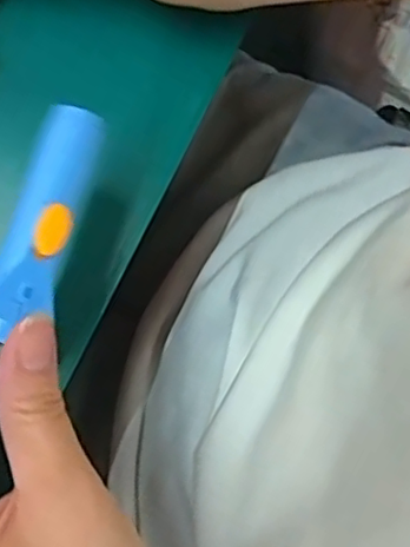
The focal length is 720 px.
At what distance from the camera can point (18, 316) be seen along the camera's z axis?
0.710ft

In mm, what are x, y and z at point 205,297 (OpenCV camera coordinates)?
(-1, 12, 368)

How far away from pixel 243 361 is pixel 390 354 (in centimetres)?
9.2

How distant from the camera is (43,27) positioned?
11.31 inches

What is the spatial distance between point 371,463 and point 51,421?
110mm

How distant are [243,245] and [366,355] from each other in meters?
0.116

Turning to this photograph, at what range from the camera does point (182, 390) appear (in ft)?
1.187

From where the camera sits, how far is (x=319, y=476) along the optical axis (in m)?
0.271

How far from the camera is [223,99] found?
0.450m

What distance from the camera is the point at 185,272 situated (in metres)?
0.378

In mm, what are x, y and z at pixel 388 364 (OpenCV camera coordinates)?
(64, 32, 262)

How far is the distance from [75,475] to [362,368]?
0.388 feet

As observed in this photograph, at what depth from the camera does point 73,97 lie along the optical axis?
11.35 inches

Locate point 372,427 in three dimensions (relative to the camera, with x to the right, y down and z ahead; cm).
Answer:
(5.8, 5.4, 25.8)

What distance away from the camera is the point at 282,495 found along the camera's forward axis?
285mm

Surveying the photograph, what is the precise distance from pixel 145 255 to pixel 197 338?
0.261ft

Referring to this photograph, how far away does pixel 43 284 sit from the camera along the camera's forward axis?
0.726 feet

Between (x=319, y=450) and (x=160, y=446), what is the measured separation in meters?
0.106
